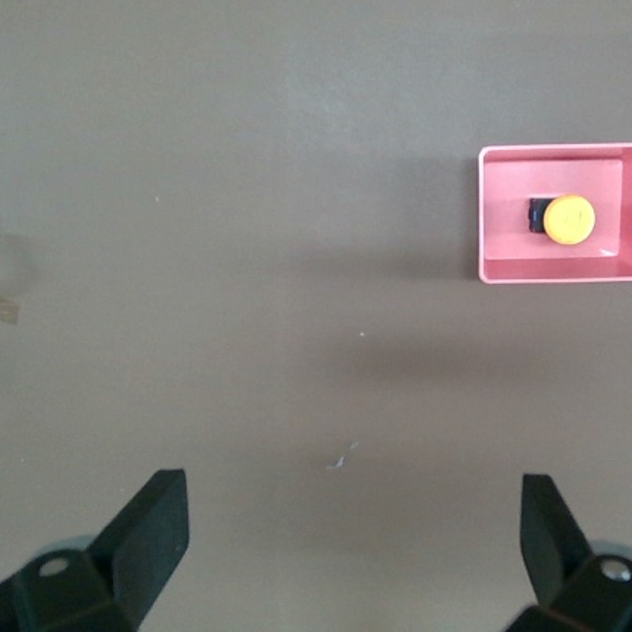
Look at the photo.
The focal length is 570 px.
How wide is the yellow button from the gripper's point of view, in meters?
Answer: 0.039
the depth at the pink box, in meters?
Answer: 0.505
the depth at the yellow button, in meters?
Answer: 0.438
